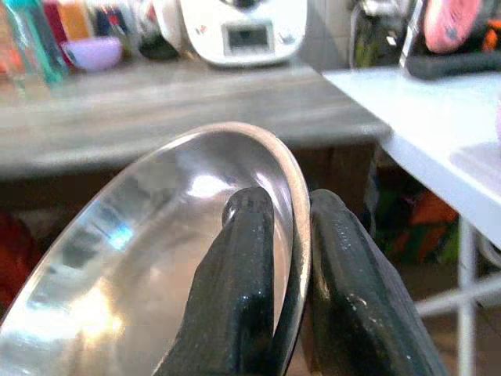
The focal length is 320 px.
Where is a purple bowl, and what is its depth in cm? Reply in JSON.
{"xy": [89, 48], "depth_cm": 80.8}
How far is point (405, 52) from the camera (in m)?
0.683
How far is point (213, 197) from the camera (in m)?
0.177
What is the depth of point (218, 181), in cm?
17.4
